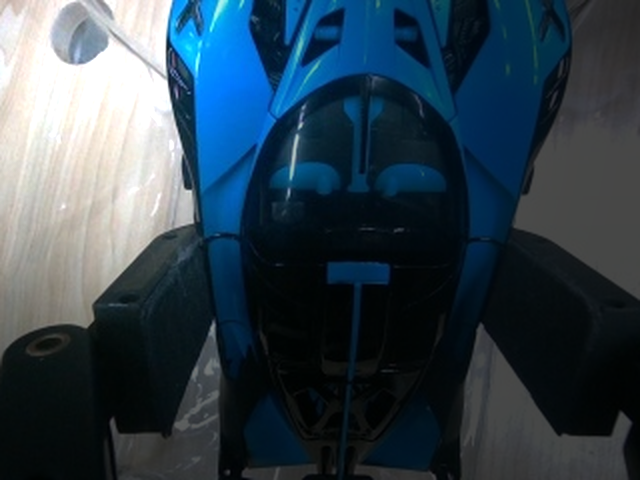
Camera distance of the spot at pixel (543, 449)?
22.4 cm

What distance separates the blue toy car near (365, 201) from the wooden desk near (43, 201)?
29.1 cm

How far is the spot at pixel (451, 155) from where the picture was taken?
7.9 cm

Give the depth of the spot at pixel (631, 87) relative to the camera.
23.6 cm

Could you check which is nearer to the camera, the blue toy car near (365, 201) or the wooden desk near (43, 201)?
the blue toy car

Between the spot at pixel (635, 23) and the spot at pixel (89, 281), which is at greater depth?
the spot at pixel (89, 281)

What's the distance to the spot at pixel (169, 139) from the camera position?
27.9 cm

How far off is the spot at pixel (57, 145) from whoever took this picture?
29.4 cm

